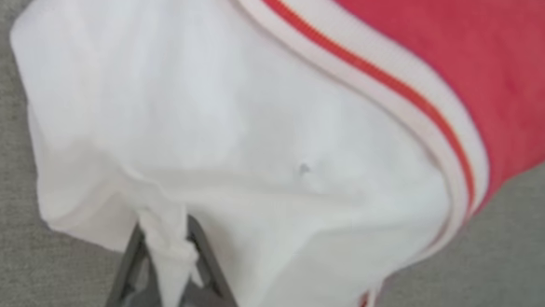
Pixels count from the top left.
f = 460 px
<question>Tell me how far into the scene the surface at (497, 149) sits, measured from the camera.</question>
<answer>11.8 centimetres from the camera.</answer>
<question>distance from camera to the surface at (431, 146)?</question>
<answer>The camera is 10.8 centimetres from the surface at (431, 146).</answer>
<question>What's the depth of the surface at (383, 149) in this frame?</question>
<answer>Close to 10.6 centimetres.</answer>
